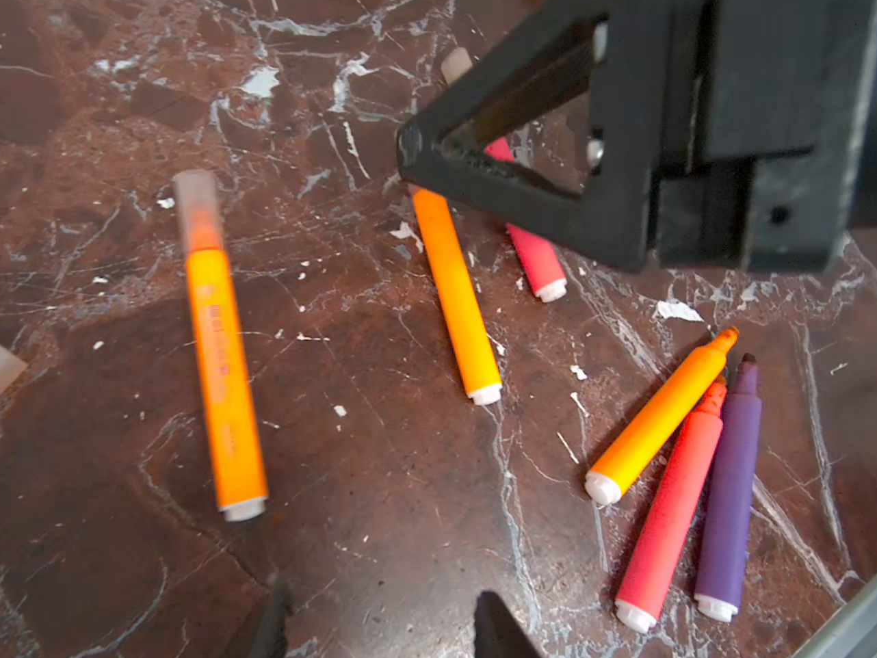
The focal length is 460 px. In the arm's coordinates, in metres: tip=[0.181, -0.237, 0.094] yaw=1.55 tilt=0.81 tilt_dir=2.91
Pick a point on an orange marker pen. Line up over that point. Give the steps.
Orange marker pen: pixel (221, 357)
Going straight down, the gripper lands at: (325, 577)
Gap right in the picture ≈ -0.044 m
Gap up in the picture ≈ 0.075 m
Picture right, in the arm's axes = (cos(yaw), sin(yaw)) = (cos(1.55), sin(1.55)) = (0.021, 1.000)
Picture up, in the arm's axes = (-sin(yaw), cos(yaw)) = (-1.000, 0.021)
Move = gap right × picture right + gap up × picture up = -0.044 × (0.021, 1.000) + 0.075 × (-1.000, 0.021) = (-0.076, -0.042) m
Target = tip + move = (0.181, -0.237) + (-0.076, -0.042) = (0.105, -0.279) m
Distance to move = √((-0.076)² + (-0.042)²) = 0.087 m
Already lined up (within 0.02 m)? 0.087 ≥ 0.02, so no
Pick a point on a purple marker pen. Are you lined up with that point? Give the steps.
Purple marker pen: pixel (722, 562)
Going straight down, the gripper lands at: (325, 577)
Gap right in the picture ≈ 0.171 m
Gap up in the picture ≈ 0.003 m
Picture right, in the arm's axes = (cos(yaw), sin(yaw)) = (cos(1.55), sin(1.55)) = (0.021, 1.000)
Picture up, in the arm's axes = (-sin(yaw), cos(yaw)) = (-1.000, 0.021)
Move = gap right × picture right + gap up × picture up = 0.171 × (0.021, 1.000) + 0.003 × (-1.000, 0.021) = (0.001, 0.171) m
Target = tip + move = (0.181, -0.237) + (0.001, 0.171) = (0.182, -0.066) m
Distance to move = √(0.001² + 0.171²) = 0.171 m
Lined up (within 0.02 m)? 0.171 ≥ 0.02, so no
